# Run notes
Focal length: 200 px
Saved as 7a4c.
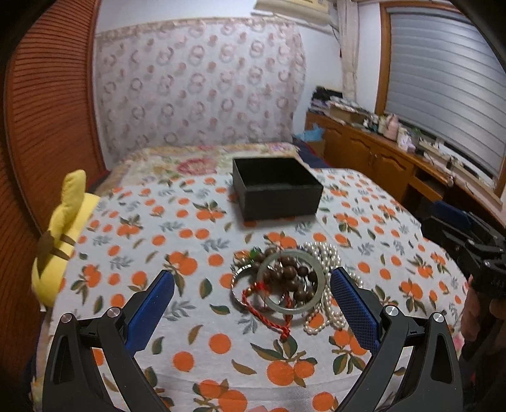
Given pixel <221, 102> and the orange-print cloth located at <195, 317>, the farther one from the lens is pixel <221, 102>.
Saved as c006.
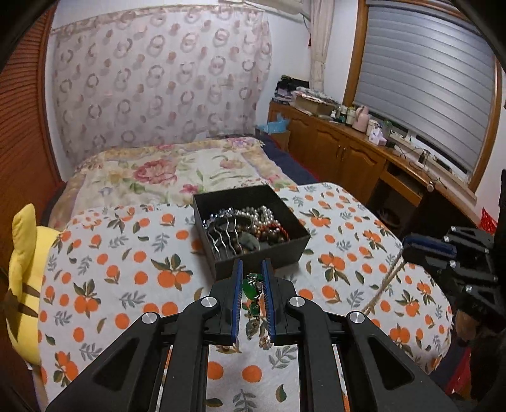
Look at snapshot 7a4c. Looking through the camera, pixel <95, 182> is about 86 cm away.
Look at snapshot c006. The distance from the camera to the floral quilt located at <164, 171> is 97 cm.
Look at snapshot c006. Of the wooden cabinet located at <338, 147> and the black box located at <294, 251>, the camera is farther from the wooden cabinet.
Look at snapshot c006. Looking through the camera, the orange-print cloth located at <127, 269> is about 22 cm away.
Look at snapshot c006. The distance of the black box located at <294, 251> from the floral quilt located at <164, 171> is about 94 cm.
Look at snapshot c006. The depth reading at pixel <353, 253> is 31 cm.
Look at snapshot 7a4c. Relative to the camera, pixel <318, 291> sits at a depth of 18 cm.
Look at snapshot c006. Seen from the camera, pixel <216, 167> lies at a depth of 106 cm.
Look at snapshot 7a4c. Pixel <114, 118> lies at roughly 150 cm from the camera.
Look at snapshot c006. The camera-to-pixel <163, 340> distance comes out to 6 cm.
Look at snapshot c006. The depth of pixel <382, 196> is 135 cm.
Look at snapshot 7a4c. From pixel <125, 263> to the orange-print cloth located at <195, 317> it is 13 cm.
